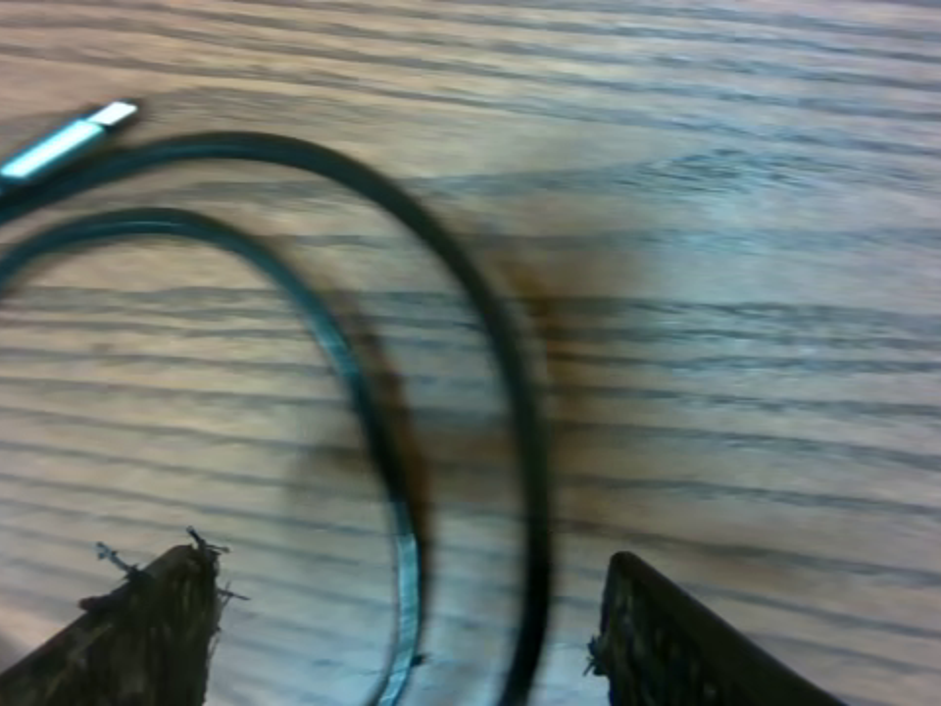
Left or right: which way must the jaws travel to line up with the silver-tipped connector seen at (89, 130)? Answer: I'm going with left.
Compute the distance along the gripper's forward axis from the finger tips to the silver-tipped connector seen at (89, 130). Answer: 6.8 cm from the fingertips.
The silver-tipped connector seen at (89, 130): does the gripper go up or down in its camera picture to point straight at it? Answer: Up from the camera's view.
